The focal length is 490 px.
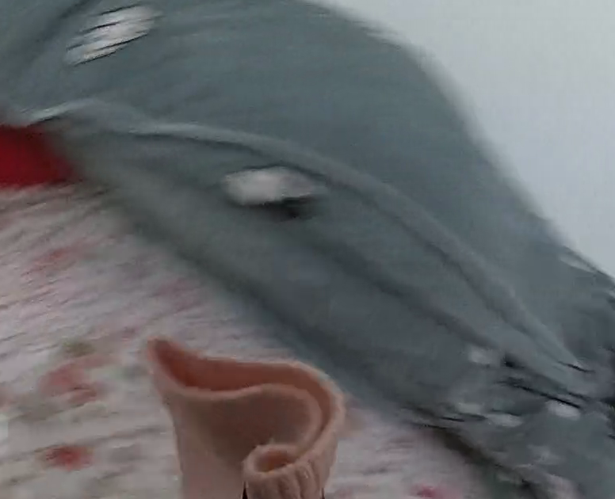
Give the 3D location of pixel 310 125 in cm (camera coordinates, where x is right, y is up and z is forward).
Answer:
(0.3, 10.9, 41.6)

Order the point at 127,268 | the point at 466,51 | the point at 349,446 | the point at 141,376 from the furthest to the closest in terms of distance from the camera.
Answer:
the point at 466,51 > the point at 127,268 > the point at 349,446 > the point at 141,376

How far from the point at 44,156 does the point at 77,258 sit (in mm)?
182

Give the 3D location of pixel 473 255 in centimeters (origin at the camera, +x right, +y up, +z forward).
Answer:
(14.7, -0.1, 41.8)

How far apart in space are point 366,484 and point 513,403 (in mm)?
162

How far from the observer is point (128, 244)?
0.508m

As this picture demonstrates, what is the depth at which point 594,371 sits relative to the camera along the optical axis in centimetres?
44.2

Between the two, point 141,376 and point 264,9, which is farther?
point 264,9

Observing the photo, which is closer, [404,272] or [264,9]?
[404,272]

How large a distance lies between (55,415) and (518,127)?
699 mm

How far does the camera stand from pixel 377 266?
41.8 centimetres

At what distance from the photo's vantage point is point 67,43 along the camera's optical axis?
0.428 m

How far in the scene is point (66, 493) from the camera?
0.234 m

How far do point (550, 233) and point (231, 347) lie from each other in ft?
1.235

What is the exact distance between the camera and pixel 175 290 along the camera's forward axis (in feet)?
1.572

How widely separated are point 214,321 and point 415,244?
20.4cm

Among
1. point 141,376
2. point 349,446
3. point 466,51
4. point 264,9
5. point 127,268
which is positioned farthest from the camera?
point 466,51

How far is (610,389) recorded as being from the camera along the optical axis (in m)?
0.441

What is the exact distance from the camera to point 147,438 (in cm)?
30.2

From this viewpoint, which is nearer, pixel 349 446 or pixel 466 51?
pixel 349 446

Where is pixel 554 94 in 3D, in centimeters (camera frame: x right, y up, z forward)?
(36.9, 25.5, 65.4)

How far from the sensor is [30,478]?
0.229 metres

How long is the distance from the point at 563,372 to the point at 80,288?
1.546 ft
